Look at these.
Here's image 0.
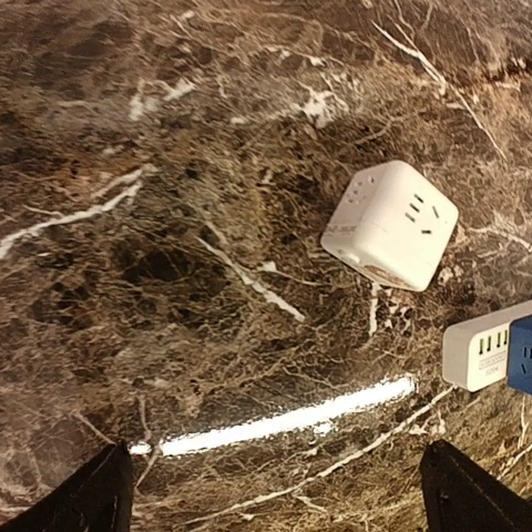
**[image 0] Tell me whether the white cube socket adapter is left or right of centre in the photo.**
Right.

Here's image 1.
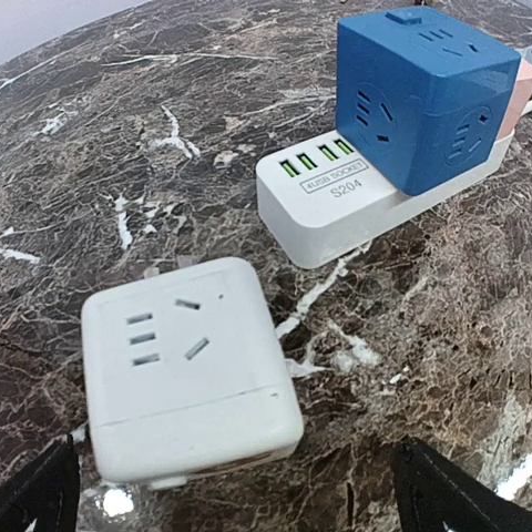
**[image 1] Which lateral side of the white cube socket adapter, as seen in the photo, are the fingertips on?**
Right.

